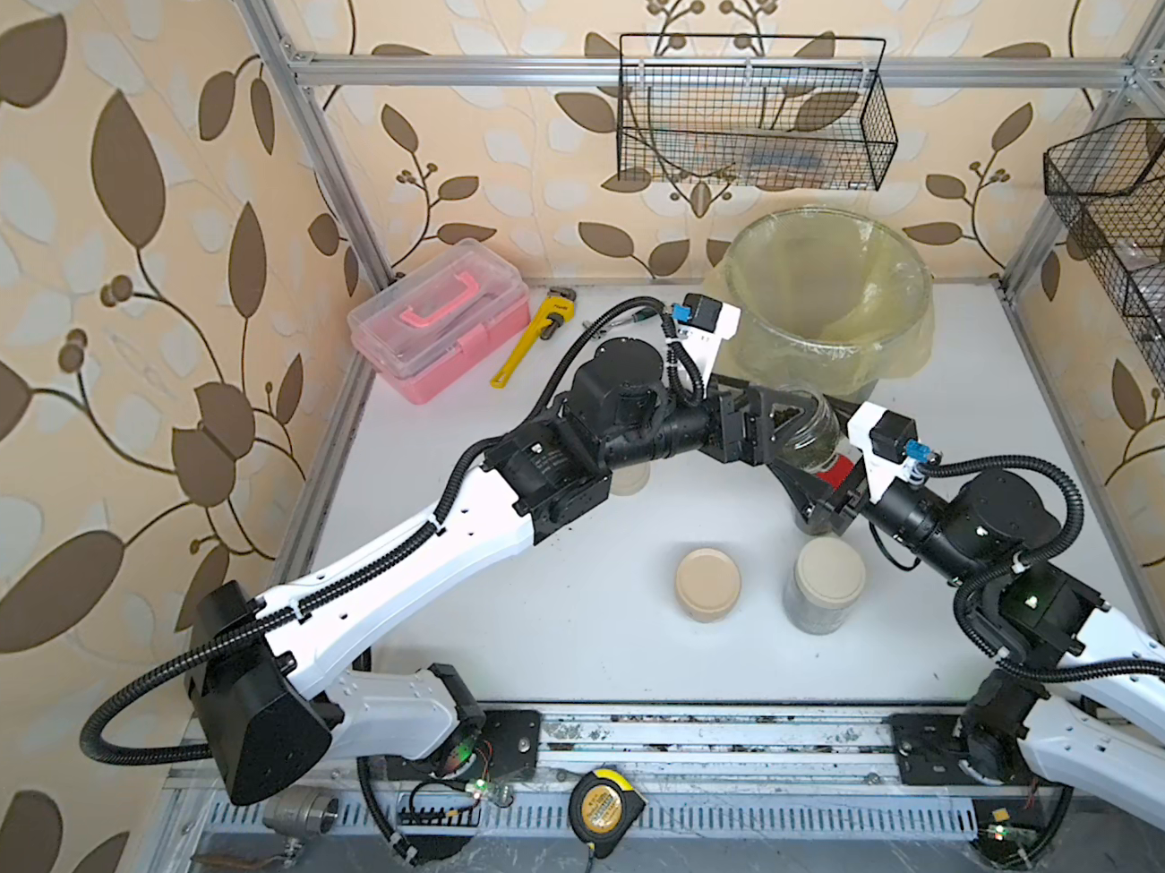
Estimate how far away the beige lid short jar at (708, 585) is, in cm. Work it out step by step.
Real span ≈ 8.5 cm
Opposite edges: (673, 585), (742, 585)
Apparent span = 742 - 673 = 69 px
Focal length ≈ 660 px
Depth = focal length × real span / apparent span = 660 × 8.5 / 69 = 81.3 cm
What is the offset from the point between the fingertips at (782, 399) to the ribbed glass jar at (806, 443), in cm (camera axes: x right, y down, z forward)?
1.4, 3.7, -4.4
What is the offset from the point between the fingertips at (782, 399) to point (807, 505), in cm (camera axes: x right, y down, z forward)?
1.8, 9.8, -3.1
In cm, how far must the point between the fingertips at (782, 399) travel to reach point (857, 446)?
11.5
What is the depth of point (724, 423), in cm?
57.0
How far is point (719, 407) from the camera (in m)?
0.570
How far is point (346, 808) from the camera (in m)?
0.725
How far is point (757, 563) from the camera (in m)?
0.898
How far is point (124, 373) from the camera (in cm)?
67.9
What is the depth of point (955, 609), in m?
0.549
